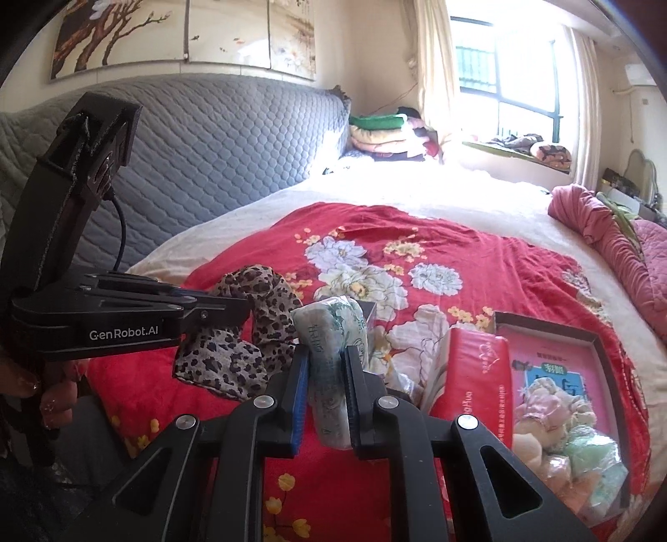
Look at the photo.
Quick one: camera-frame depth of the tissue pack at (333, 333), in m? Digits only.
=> 0.118
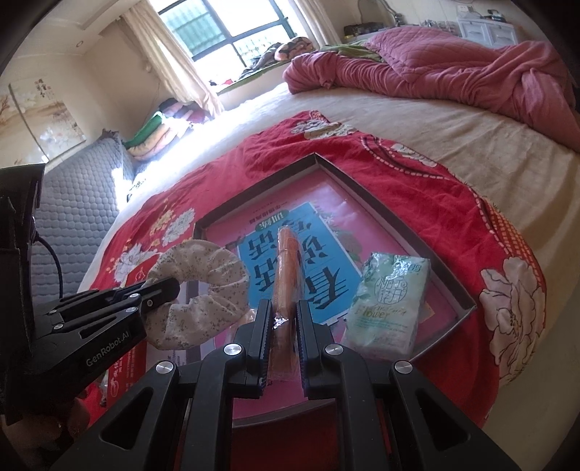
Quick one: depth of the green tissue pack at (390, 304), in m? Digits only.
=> 0.135
